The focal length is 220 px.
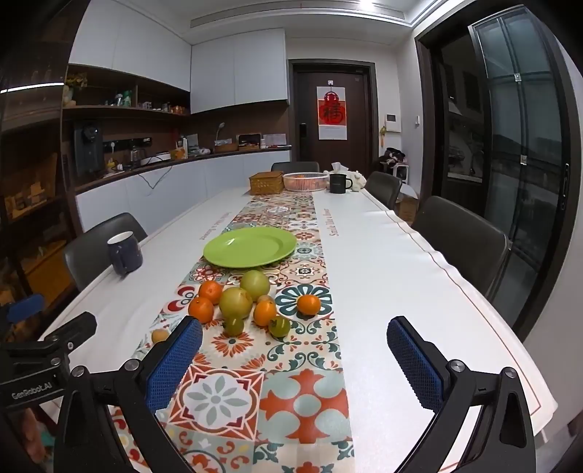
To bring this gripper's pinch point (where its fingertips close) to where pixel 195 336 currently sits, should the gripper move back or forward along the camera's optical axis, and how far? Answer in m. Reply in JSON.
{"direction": "back", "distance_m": 0.030}

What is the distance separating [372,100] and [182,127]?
220.2 centimetres

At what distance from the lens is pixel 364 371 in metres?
0.225

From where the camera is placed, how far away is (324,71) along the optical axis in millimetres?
1976

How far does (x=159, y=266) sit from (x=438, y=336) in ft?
1.905

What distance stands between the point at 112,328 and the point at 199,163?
203.0cm

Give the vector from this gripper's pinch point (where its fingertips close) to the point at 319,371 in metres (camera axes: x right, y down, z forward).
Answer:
(0.027, 0.103, 0.102)

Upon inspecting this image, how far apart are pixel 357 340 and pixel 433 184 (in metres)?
2.042

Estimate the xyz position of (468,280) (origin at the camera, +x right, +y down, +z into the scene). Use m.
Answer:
(0.379, 0.065, 0.380)

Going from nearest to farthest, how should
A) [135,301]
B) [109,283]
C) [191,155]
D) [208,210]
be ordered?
[135,301] < [109,283] < [208,210] < [191,155]

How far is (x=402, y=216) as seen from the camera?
207.2cm

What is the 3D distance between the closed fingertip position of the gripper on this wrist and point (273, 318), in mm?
167

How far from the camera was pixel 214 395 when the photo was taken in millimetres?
199

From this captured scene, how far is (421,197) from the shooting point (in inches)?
72.19

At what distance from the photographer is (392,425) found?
0.513ft

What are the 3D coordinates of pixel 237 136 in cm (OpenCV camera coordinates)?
(-63.2, -125.3, 218.6)

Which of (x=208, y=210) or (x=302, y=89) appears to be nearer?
(x=208, y=210)

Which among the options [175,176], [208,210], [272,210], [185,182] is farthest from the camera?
[185,182]

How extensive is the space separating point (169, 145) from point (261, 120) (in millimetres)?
1054

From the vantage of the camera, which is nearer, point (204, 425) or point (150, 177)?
point (204, 425)

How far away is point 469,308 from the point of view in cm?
29.3

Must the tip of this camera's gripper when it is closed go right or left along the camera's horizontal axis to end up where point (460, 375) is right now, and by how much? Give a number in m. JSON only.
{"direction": "right", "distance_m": 0.058}

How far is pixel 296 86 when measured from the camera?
2.089 metres

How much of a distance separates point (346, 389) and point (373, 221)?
0.578m

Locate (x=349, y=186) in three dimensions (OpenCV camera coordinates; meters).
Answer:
(0.279, -0.325, 1.089)

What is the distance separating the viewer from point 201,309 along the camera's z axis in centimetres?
29.6

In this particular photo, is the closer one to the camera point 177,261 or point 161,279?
point 161,279
